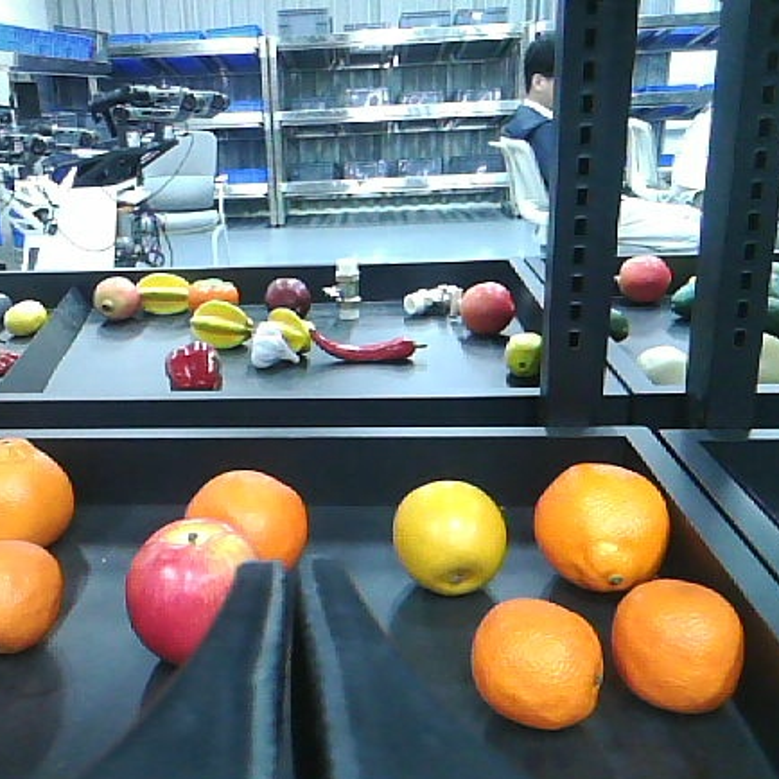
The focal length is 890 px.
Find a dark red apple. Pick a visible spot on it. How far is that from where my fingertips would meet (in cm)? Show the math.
Where the fingertips would meet: at (283, 627), depth: about 12.0 cm
Dark red apple: at (489, 304), depth: about 128.7 cm
Forward = object depth - fingertip depth = 128.7 - 12.0 = 116.7 cm
Right of the fingertips: about 29.8 cm
Down from the fingertips: about -17.7 cm
Straight-line distance = sqrt(forward^2 + right^2 + down^2) = sqrt(116.7^2 + 29.8^2 + (-17.7)^2) = 121.7 cm
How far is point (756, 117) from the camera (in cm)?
70.2
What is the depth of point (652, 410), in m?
0.862
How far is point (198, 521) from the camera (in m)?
0.623
